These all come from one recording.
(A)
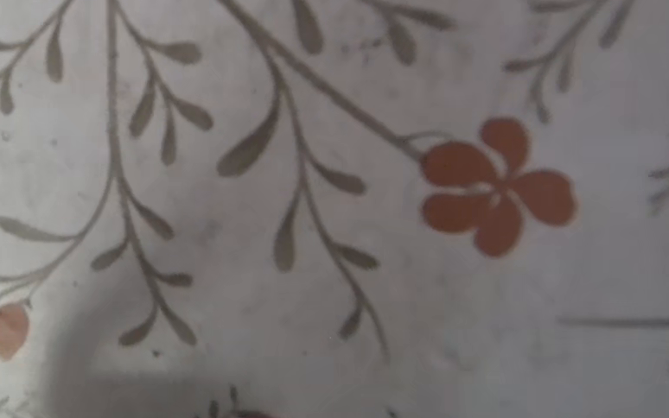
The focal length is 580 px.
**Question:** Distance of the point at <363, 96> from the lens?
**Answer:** Maybe 3.5 inches.

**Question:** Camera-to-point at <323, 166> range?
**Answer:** Estimated at 3.6 inches.

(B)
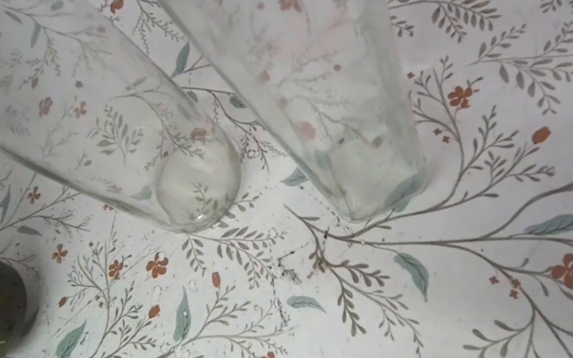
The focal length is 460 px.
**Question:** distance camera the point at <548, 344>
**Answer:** About 8.4 inches from the camera.

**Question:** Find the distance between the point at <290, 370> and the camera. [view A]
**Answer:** That's 4.0 inches.

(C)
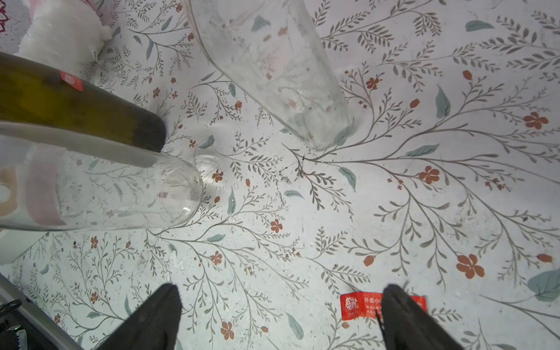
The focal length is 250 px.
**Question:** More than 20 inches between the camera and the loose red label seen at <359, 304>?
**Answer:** nope

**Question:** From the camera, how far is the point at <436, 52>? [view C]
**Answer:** I'd say 10.0 inches.

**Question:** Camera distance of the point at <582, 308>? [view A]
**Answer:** Roughly 4.0 inches.

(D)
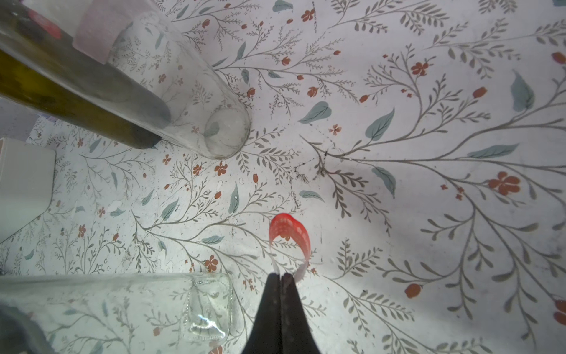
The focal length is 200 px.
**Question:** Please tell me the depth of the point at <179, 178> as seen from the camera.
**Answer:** About 10.1 inches from the camera.

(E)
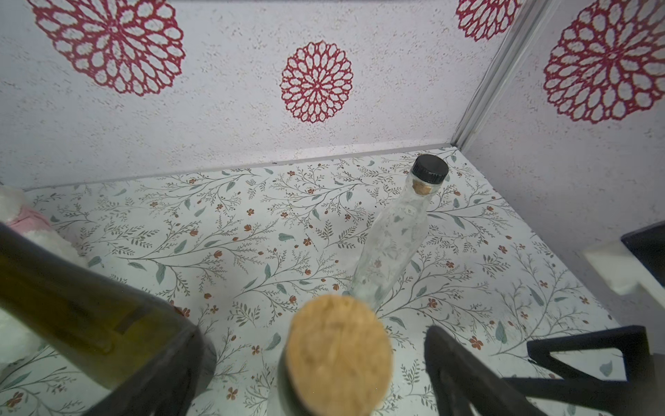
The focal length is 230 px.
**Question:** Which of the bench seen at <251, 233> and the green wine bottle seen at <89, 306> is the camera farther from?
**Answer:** My answer is the bench.

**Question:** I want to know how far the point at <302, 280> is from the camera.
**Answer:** About 16.2 inches.

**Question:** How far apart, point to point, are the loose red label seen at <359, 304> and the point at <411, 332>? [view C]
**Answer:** Roughly 7.5 inches.

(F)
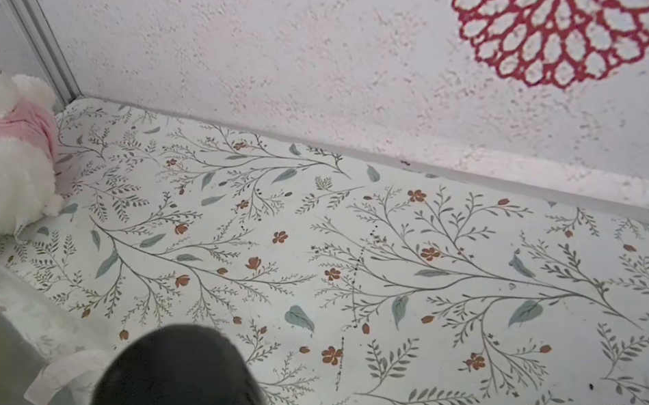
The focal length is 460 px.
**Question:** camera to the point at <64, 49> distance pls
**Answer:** About 30.4 inches from the camera.

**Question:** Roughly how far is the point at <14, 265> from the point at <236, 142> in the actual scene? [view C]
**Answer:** My estimate is 21.4 inches.

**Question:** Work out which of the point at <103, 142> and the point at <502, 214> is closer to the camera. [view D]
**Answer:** The closer one is the point at <502, 214>.

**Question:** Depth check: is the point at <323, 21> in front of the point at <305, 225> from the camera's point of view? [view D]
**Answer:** nope

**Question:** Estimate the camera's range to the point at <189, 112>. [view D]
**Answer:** About 6.4 inches from the camera.

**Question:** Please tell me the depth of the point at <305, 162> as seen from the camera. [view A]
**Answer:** It's roughly 3.6 inches from the lens.

